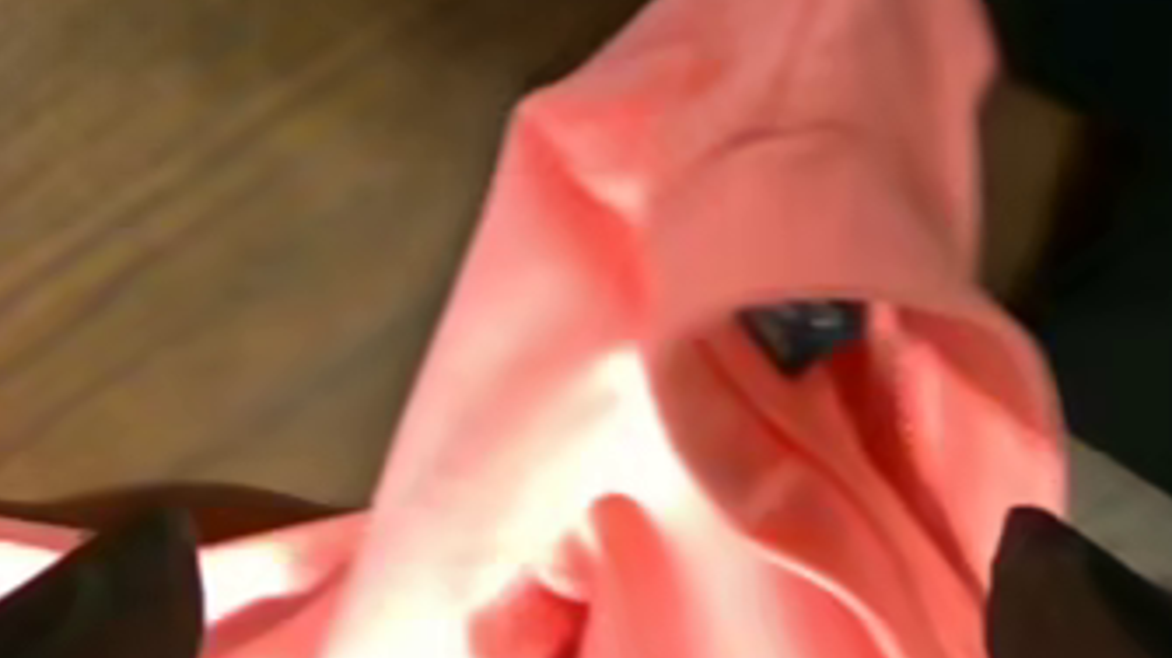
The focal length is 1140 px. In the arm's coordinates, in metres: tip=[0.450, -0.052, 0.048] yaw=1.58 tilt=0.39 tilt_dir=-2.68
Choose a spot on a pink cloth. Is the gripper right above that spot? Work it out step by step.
Pink cloth: at (634, 617)
Where the gripper would land: (661, 443)
Offset right in the image ≈ -0.003 m
Offset up in the image ≈ -0.023 m
Image right, in the arm's axes = (cos(yaw), sin(yaw)) = (cos(1.58), sin(1.58)) = (-0.009, 1.000)
Image up, in the arm's axes = (-sin(yaw), cos(yaw)) = (-1.000, -0.009)
Move = offset right × image right + offset up × image up = -0.003 × (-0.009, 1.000) + (-0.023) × (-1.000, -0.009) = (0.023, -0.003) m
New position = tip + move = (0.450, -0.052) + (0.023, -0.003) = (0.473, -0.055) m
Distance to move = √(0.023² + (-0.003)²) = 0.023 m
Lined up (within 0.02 m)? 0.023 ≥ 0.02, so no
